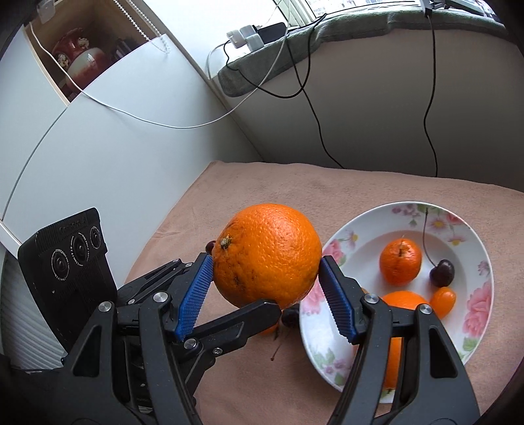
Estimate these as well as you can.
Prompt: Does the large orange at (266,253) have a width larger than 4 centimeters?
Response: Yes.

Prompt: Pick the nearer of the white flowered plate at (355,247) and the large orange at (266,253).
Response: The large orange.

